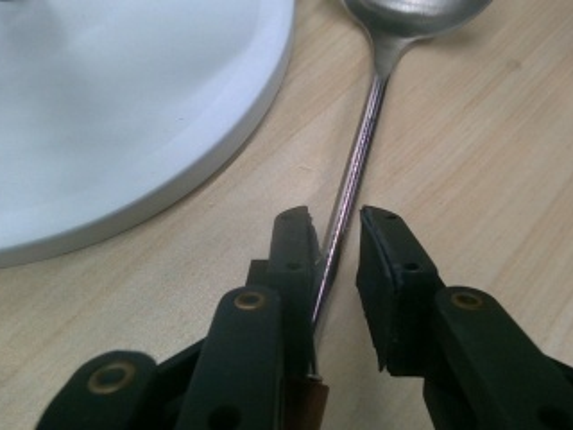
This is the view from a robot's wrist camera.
Along the camera's viewing axis, point (359, 325) is 12cm out.
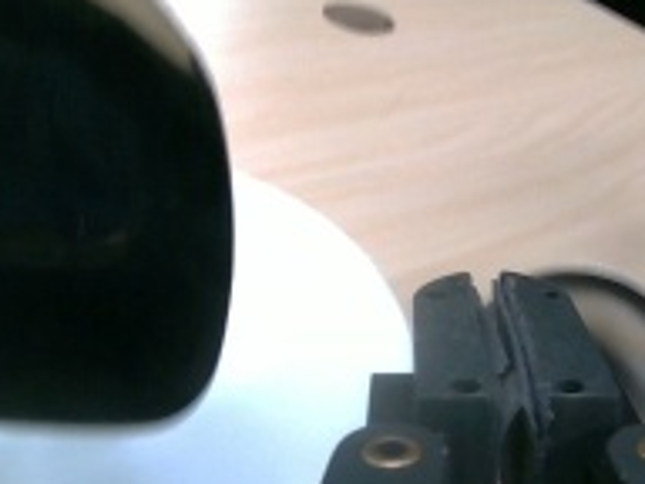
Along the camera's viewing axis, point (448, 374) is 8cm out.
